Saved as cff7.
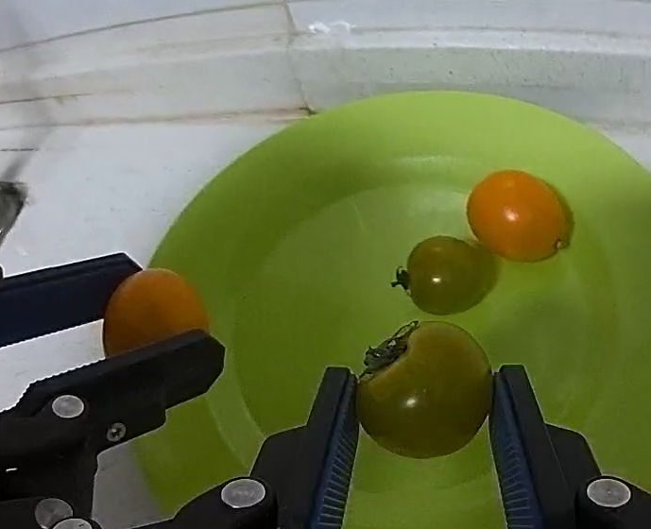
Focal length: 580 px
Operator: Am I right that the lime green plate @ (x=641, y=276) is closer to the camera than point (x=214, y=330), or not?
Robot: Yes
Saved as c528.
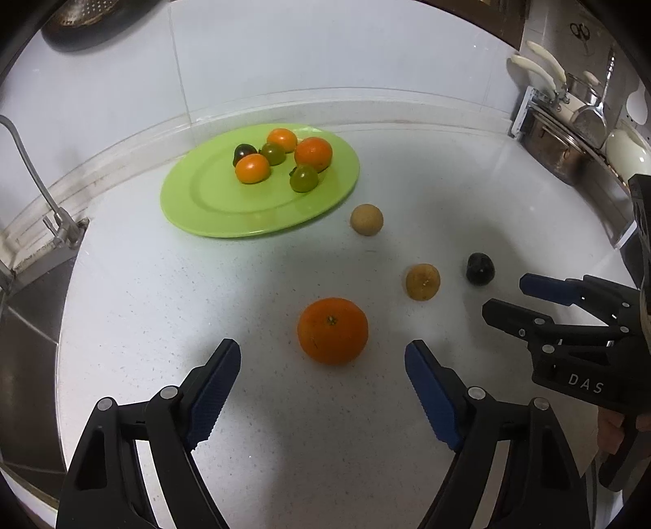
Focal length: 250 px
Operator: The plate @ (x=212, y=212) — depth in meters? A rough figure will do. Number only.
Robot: 0.21
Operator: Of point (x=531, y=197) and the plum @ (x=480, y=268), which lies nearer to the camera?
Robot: plum @ (x=480, y=268)
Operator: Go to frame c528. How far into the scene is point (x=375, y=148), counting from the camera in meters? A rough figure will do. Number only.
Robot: 0.30
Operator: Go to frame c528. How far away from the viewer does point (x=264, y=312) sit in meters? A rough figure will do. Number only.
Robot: 0.17
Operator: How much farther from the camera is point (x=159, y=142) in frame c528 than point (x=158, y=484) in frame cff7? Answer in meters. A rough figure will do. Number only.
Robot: 0.09
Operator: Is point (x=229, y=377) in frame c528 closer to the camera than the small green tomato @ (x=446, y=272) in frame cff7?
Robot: Yes
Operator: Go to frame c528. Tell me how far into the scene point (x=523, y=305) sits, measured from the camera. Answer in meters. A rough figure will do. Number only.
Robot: 0.17
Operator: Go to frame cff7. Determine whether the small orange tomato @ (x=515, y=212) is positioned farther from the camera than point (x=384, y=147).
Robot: No
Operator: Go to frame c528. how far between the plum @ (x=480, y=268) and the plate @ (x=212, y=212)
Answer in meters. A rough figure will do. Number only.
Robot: 0.24
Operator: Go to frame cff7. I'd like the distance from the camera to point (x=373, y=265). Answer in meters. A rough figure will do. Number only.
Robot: 0.21
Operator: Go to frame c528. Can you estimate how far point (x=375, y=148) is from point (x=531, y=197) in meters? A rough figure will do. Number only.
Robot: 0.26
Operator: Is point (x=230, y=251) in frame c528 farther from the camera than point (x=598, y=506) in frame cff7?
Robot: Yes
